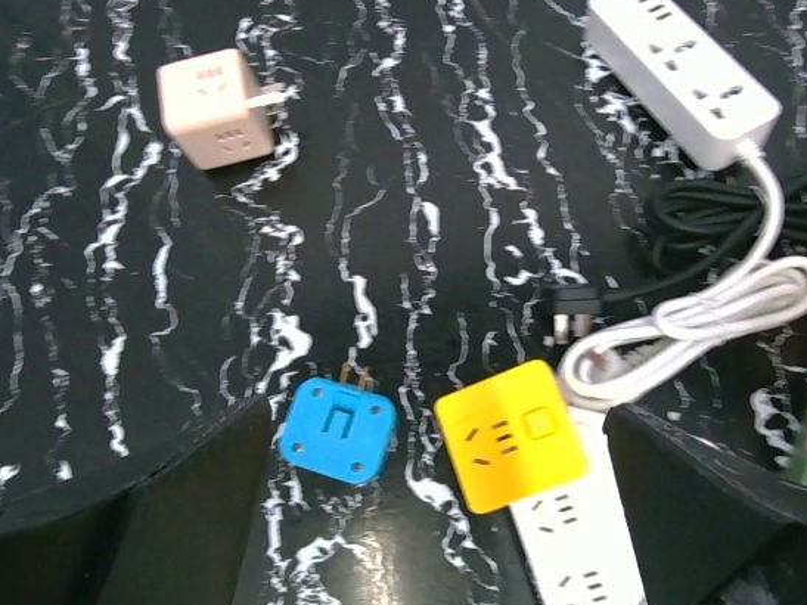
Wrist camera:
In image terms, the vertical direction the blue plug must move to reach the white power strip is down.
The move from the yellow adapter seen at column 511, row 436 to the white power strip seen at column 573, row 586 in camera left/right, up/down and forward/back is 0.037 m right, 0.086 m down and 0.033 m forward.
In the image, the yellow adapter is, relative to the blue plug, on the right.
